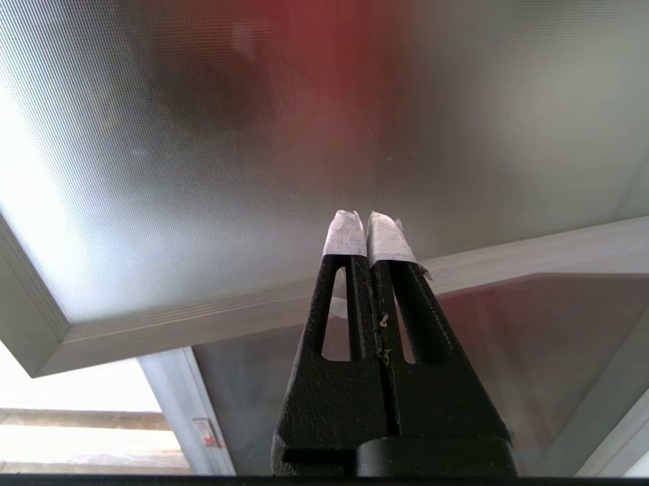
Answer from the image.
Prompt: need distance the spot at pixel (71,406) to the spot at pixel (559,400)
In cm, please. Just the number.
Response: 105.6

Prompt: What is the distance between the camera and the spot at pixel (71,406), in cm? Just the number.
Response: 105.1

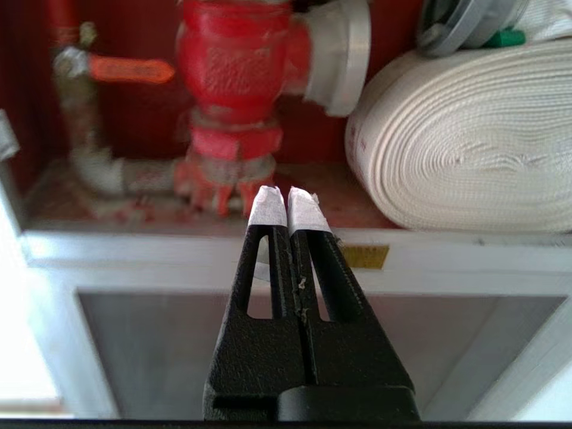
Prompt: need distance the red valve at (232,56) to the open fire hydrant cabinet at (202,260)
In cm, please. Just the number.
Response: 19.2

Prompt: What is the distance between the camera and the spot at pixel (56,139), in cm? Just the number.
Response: 46.9

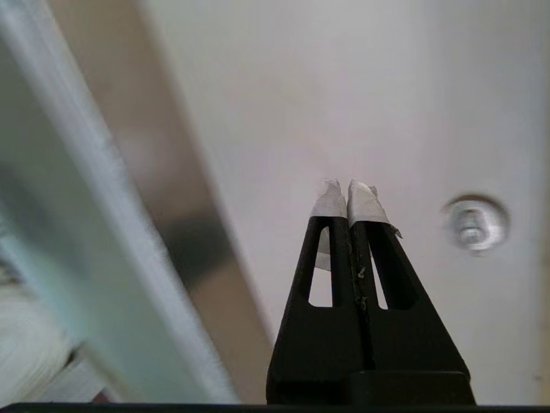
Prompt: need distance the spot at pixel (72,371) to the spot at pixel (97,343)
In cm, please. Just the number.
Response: 5.8

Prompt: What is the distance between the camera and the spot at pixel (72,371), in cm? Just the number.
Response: 66.6

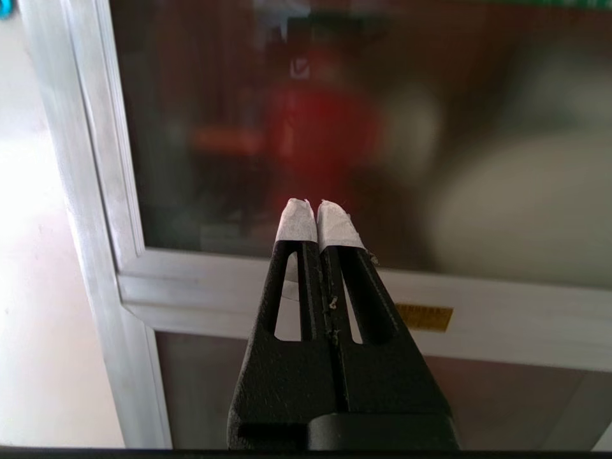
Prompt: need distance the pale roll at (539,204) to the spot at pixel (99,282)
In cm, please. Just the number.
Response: 45.0

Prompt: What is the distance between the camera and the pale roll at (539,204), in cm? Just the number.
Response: 38.8

